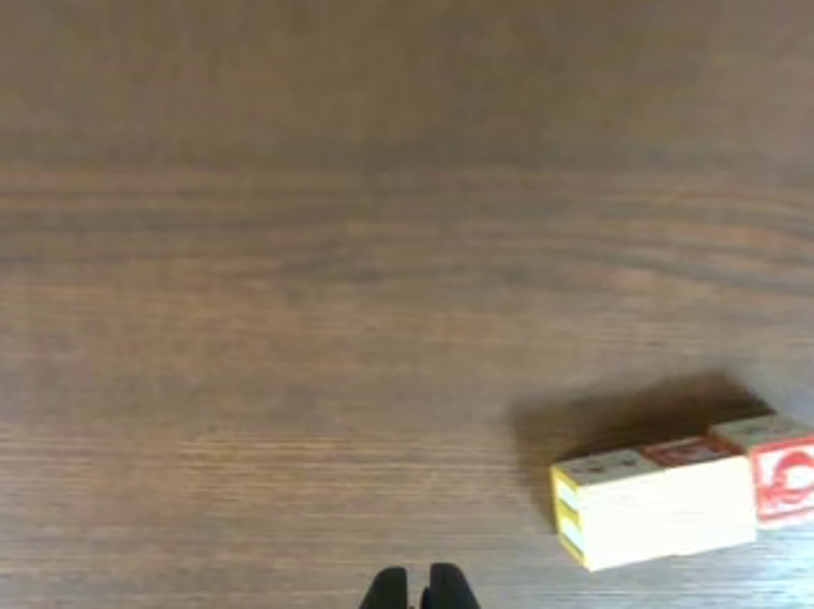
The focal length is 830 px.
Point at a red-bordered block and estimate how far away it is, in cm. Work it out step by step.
Location: (792, 451)
Edges: (769, 418), (790, 523)
Apparent span = sqrt((790 - 769)^2 + (523 - 418)^2) = 107 px
True span: about 3.7 cm
Depth = focal length * true span / apparent span = 830 * 3.7 / 107 = 28.7 cm
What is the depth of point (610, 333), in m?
0.30
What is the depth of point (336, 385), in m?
0.28
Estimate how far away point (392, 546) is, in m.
0.29
